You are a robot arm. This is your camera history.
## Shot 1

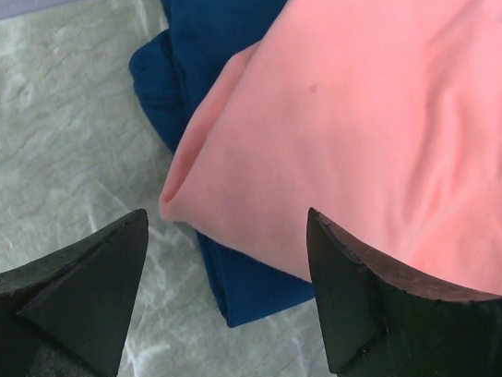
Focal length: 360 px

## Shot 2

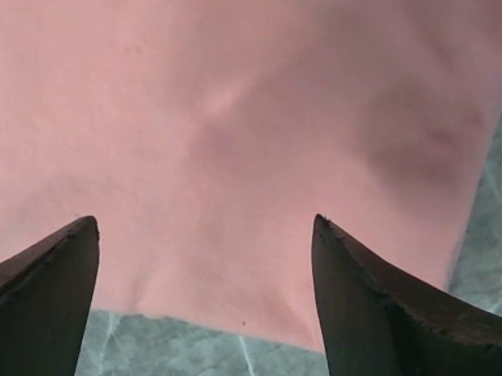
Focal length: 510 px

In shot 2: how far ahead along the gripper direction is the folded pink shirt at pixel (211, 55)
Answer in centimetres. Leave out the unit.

6.0

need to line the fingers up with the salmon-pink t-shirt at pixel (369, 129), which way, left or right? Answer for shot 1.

right

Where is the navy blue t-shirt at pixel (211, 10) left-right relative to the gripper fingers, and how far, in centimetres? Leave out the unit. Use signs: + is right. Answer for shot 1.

-1.0

